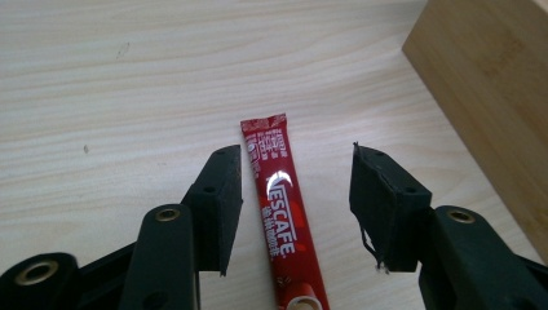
Query: Can you tell how far the surface at (405, 111) is from the camera in cm? A rough figure will do. Format: JSON
Result: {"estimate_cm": 18}
Query: Give a pixel on the red sachet, and its distance along the optical axis in cm. Format: JSON
Result: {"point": [281, 224], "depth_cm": 13}
